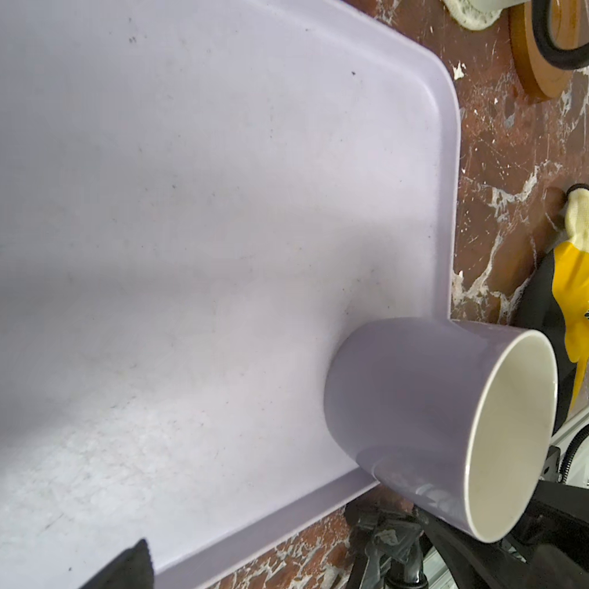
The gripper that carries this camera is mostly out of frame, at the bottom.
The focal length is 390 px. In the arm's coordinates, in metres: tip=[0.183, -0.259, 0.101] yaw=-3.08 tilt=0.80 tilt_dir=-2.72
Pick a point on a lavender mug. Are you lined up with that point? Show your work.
Lavender mug: pixel (423, 415)
Spot straight below the gripper: (180, 446)
Error right in the picture ≈ 0.072 m
Error up in the picture ≈ 0.012 m
Picture right, in the arm's axes = (cos(yaw), sin(yaw)) = (cos(-3.08), sin(-3.08)) = (-0.998, -0.062)
Picture up, in the arm's axes = (-sin(yaw), cos(yaw)) = (0.062, -0.998)
Move = error right · picture right + error up · picture up = 0.072 · (-0.998, -0.062) + 0.012 · (0.062, -0.998) = (-0.071, -0.016) m
New position = tip + move = (0.183, -0.259) + (-0.071, -0.016) = (0.112, -0.275) m
Length of the move = √((-0.071)² + (-0.016)²) = 0.073 m
Lined up (within 0.02 m)? 0.073 ≥ 0.02, so no
